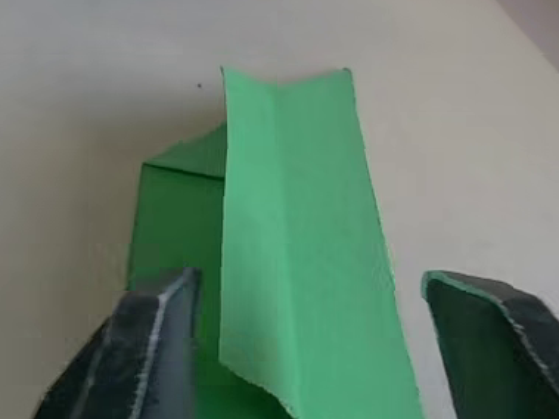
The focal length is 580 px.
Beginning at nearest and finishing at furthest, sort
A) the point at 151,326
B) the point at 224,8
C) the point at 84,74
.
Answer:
the point at 151,326 → the point at 84,74 → the point at 224,8

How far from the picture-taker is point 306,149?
0.166 m

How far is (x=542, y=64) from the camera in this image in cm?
25.5

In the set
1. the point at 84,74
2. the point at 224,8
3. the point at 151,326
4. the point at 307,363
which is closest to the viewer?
the point at 151,326

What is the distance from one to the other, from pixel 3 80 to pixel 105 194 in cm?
4.4

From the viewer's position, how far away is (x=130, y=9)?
0.594 feet

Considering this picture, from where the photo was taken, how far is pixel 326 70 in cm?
19.2

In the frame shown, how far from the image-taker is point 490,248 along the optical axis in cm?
16.1

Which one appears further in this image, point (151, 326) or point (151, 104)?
point (151, 104)

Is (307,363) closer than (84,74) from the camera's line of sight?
Yes

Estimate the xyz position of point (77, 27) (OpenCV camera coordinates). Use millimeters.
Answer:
(-59, -53, 168)

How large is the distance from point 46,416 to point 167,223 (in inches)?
3.00

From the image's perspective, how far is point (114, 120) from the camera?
0.152 meters

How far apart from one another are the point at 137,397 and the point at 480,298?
0.048 meters

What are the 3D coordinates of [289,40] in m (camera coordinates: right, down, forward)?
(0.004, -0.057, 0.197)

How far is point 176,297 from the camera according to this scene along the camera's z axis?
8.0cm

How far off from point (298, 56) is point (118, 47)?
5.9cm

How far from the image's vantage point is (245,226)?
13.3cm

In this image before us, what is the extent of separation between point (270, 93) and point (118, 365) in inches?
4.89

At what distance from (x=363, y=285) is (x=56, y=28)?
0.113m

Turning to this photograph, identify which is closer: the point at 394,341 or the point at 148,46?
the point at 394,341

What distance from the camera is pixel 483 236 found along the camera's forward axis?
0.534 feet

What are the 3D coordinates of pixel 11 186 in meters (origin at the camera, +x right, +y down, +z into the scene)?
(-0.061, -0.005, 0.131)
